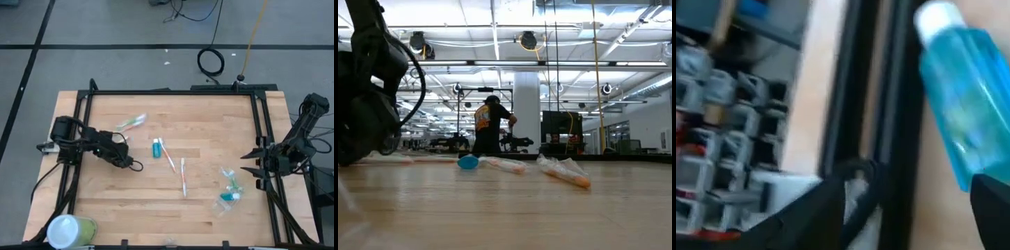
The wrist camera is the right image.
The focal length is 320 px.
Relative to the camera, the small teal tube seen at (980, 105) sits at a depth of 12.3 cm.
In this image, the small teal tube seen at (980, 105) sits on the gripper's right.
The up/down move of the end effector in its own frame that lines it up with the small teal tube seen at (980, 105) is 2.2 cm up.
